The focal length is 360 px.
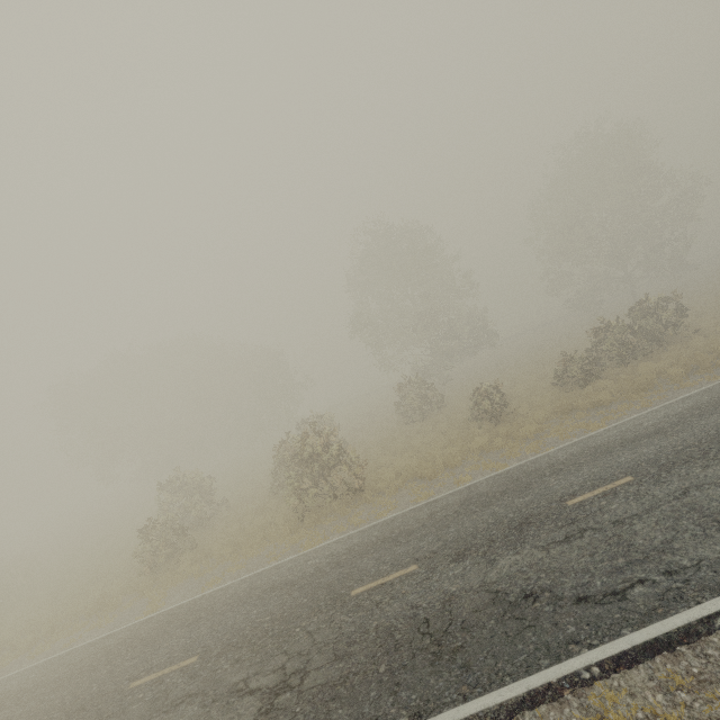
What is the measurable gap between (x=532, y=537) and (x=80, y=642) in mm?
15768

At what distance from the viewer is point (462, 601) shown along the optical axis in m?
7.30

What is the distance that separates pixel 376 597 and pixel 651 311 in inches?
834

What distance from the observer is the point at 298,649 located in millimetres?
7777

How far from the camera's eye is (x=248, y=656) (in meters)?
8.20

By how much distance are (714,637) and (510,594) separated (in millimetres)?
2913

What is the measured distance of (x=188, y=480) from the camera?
2119 cm

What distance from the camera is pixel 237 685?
746 cm

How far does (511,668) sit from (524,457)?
864cm

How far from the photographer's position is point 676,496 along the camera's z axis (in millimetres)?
7789

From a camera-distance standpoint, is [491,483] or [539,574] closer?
[539,574]

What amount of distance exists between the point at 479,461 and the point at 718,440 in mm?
7224

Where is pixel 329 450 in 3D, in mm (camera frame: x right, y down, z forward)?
(-1376, 4029, 16016)

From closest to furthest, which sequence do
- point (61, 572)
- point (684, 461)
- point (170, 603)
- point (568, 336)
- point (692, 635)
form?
point (692, 635), point (684, 461), point (170, 603), point (61, 572), point (568, 336)

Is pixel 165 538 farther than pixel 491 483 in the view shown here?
Yes

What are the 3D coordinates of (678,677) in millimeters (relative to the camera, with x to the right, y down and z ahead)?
(4208, 4193, 4750)

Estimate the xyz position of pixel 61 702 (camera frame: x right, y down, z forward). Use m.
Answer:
(-7.71, 8.84, 9.29)

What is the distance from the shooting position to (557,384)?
19.4m

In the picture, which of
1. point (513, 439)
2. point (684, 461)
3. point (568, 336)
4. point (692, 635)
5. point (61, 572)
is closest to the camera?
point (692, 635)

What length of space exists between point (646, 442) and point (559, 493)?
328 centimetres

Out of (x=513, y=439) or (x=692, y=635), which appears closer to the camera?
(x=692, y=635)

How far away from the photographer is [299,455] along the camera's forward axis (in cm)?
1612
